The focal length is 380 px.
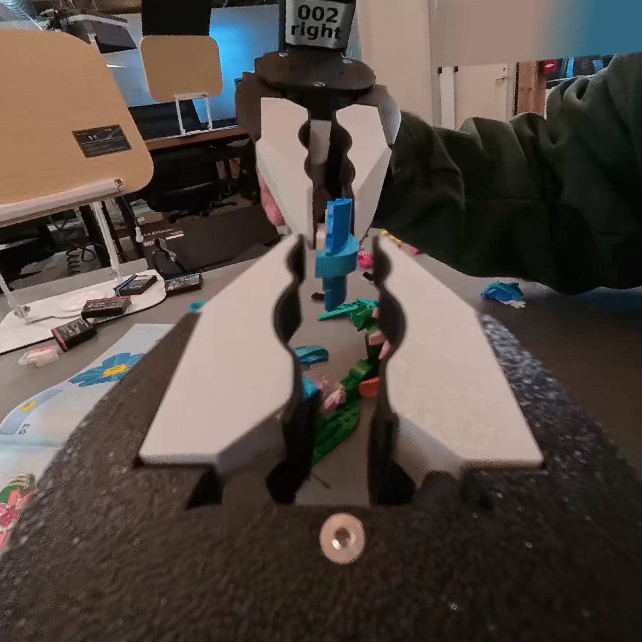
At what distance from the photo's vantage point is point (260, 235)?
756 millimetres

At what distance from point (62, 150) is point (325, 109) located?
0.484 metres

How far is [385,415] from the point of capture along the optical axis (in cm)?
7.5

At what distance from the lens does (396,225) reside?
0.342 m

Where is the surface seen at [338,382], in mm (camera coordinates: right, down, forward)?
(15, 48, 322)

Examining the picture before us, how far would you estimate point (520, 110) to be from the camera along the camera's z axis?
330.3 centimetres

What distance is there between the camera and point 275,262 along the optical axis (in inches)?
4.48

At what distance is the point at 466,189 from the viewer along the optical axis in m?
0.327

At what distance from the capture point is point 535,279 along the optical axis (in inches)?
14.61

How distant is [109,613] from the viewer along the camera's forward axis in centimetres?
4.9

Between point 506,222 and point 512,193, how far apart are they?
0.089 ft

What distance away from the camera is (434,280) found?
105mm

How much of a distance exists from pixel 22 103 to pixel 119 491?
0.638 meters

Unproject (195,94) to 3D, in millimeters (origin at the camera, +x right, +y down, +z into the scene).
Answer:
(-545, -996, 1563)

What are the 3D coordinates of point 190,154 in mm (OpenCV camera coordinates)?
(-613, -794, 1727)

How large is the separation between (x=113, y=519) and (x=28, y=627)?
13 mm

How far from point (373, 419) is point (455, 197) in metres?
0.200

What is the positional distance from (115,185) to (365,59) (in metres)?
4.256
